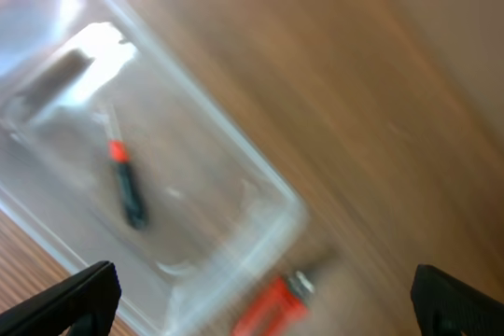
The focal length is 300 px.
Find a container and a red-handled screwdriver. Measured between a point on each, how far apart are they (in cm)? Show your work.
Container: pixel (75, 60), depth ≈ 33.7 cm
Red-handled screwdriver: pixel (133, 204), depth ≈ 34.9 cm
Gap in the image plane ≈ 17.5 cm
Depth gap = 34.9 − 33.7 = 1.2 cm
Total distance = √(gap in the image plane² + depth gap²) = √(17.5² + 1.2²) = 17.5 cm
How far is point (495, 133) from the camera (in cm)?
43.1
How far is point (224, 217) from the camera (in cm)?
36.9
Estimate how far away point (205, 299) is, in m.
0.282
